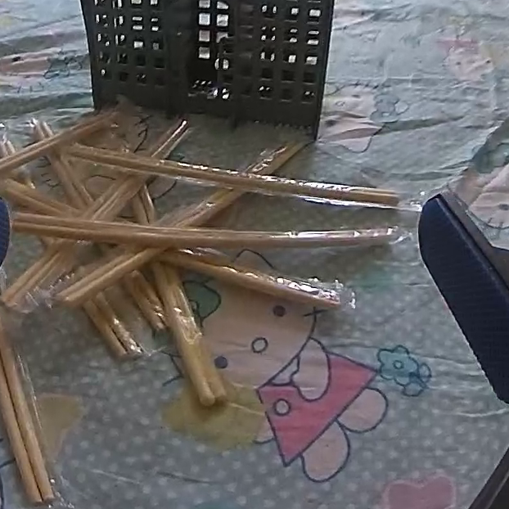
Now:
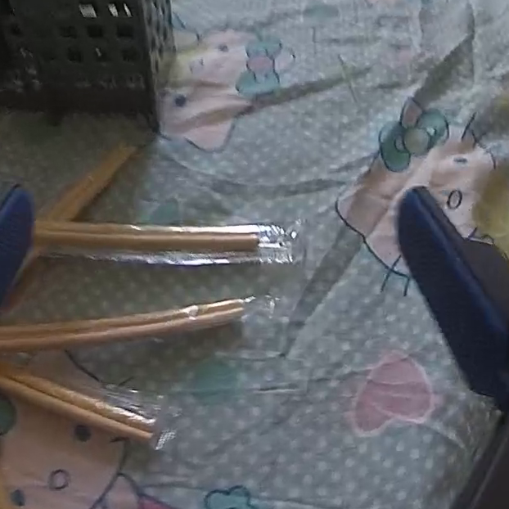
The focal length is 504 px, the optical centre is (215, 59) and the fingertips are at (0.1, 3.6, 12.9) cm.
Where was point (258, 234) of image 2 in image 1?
[399, 196]
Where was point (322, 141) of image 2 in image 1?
[433, 153]
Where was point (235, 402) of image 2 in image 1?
[392, 291]
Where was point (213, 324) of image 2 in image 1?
[371, 244]
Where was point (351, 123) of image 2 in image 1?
[452, 145]
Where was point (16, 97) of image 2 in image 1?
[206, 103]
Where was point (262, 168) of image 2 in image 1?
[394, 164]
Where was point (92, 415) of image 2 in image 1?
[293, 290]
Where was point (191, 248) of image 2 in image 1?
[353, 198]
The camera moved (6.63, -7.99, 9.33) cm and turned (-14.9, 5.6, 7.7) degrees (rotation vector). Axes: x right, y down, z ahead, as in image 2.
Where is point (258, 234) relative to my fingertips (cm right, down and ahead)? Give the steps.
In image 1: (399, 196)
Lens distortion: large, but it has little effect on this depth
Without the rotation = (399, 196) rotated by (14.9, -5.6, -7.7) degrees = (347, 39)
Shift in y = 39 - 234 = -195 px
Pixels from centre = 39 - 59 = -20 px
Depth = (focal length * move down - pixels from centre * move ahead) / shift = (504 * (-7.99) - (-20) * 9.33) / (-195) = (-4026.96 - (-186.6)) / (-195) = -3840.36 / (-195) = 19.7 cm
Right of the camera ~ 1.8 cm
Down from the camera ~ 7.2 cm
Offset = (right, down, depth) - fingertips = (1.8, 7.2, 19.7) - (0.1, 3.6, 12.9) = (1.7, 3.6, 6.8) cm
Between the fingers? no
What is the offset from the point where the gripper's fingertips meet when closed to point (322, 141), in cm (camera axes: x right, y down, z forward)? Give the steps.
In image 1: (433, 153)
Lens distortion: large, but it has little effect on this depth
Without the rotation = (433, 153) rotated by (14.9, -5.6, -7.7) degrees = (377, -5)
Shift in y = -5 - 141 = -146 px
Pixels from centre = -5 - 59 = -64 px
Depth = (focal length * move down - pixels from centre * move ahead) / shift = (504 * (-7.99) - (-64) * 9.33) / (-146) = (-4026.96 - (-597.12)) / (-146) = -3429.84 / (-146) = 23.5 cm
Right of the camera = (x - centre x) * depth / focal length = (322 - 215) * 23.5 / 504 = 5.0 cm
Down from the camera = (y - centre y) * depth / focal length = (141 - 59) * 23.5 / 504 = 3.8 cm
Offset = (right, down, depth) - fingertips = (5.0, 3.8, 23.5) - (0.1, 3.6, 12.9) = (4.9, 0.2, 10.6) cm
Between the fingers? no
